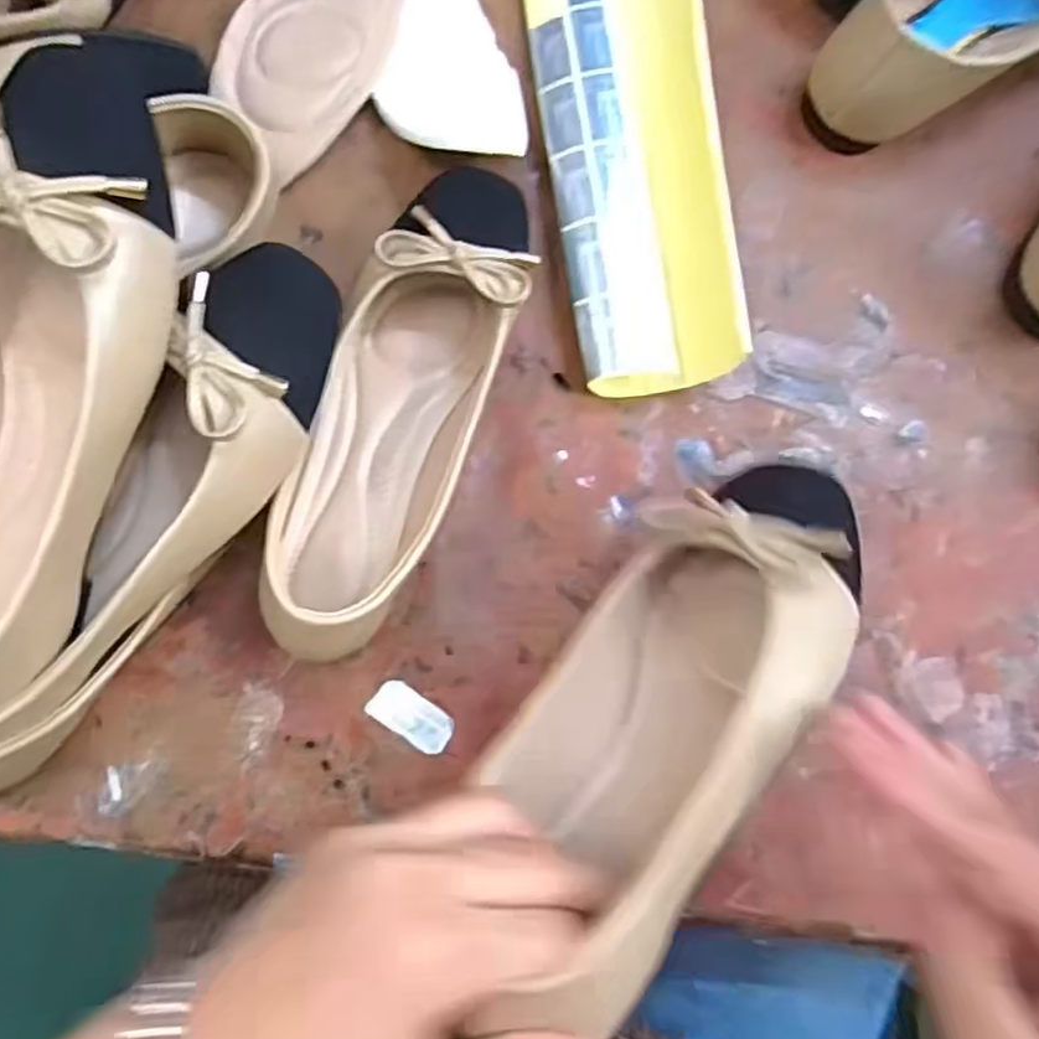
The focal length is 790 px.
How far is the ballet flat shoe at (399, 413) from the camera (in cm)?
36.1
